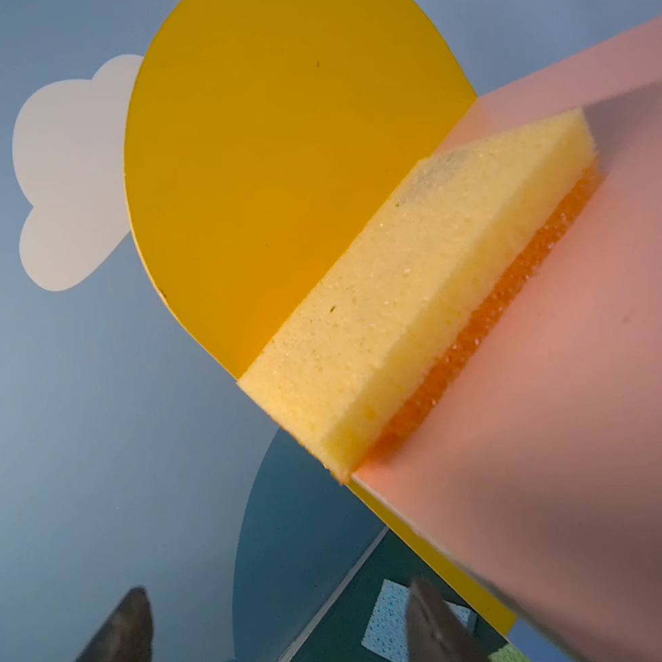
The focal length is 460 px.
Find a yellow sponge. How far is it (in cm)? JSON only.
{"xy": [344, 364], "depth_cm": 13.5}
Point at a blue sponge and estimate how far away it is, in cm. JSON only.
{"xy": [385, 632], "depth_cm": 54.0}
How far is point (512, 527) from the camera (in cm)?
8.6
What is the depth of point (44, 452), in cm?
55.4
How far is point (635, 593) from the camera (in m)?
0.067
